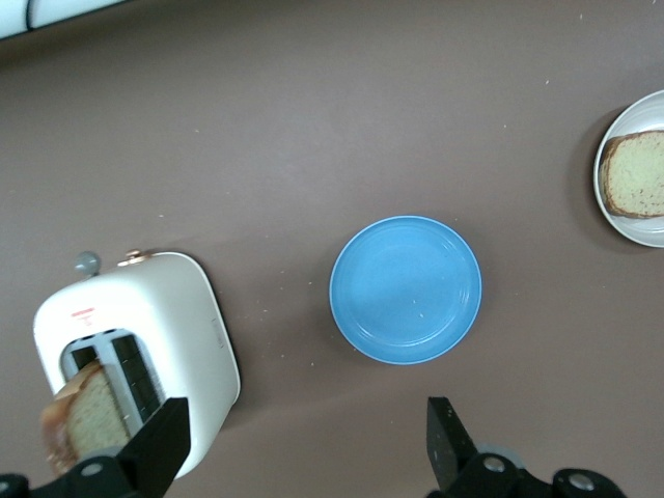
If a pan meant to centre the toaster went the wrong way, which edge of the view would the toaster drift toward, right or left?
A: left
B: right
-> A
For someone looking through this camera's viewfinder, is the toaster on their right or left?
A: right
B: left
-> B
